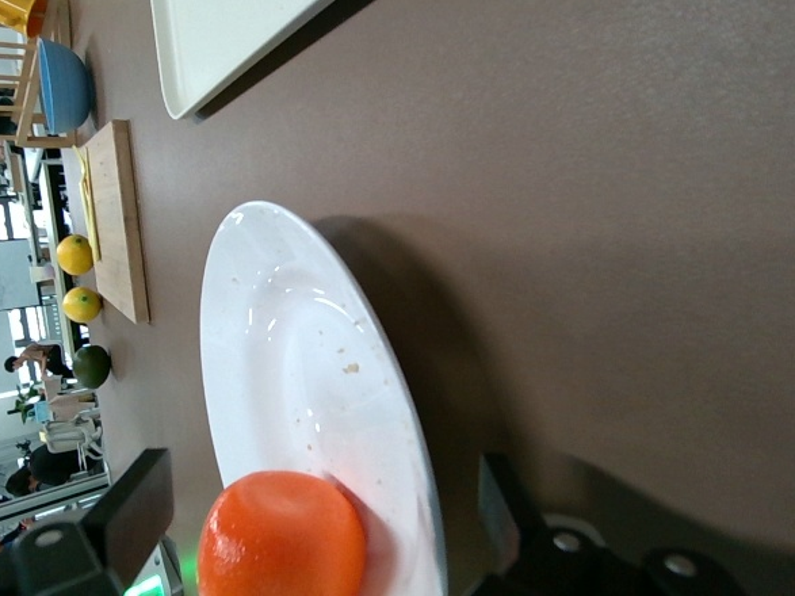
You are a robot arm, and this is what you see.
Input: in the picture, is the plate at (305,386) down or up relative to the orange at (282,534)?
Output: up
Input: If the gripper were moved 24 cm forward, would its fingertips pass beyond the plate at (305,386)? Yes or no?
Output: yes
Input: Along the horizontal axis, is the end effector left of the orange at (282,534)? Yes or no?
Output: no
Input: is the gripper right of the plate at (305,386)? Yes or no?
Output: yes
